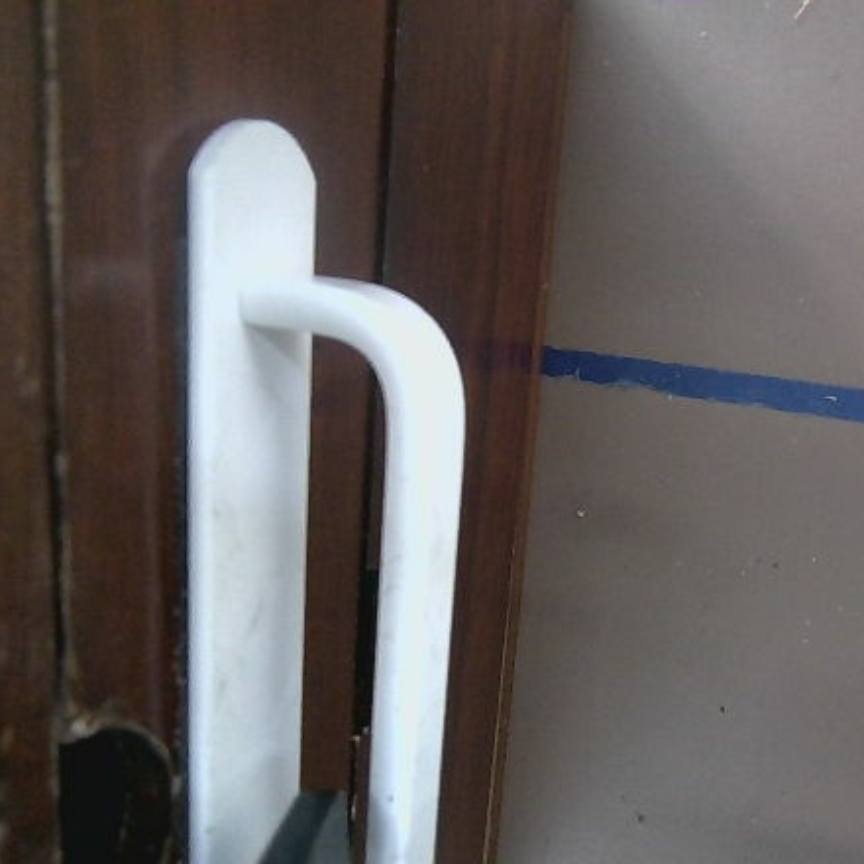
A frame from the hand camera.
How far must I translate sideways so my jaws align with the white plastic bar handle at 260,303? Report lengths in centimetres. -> left: 5.2 cm
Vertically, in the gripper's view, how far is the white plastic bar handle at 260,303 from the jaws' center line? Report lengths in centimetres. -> up: 8.5 cm
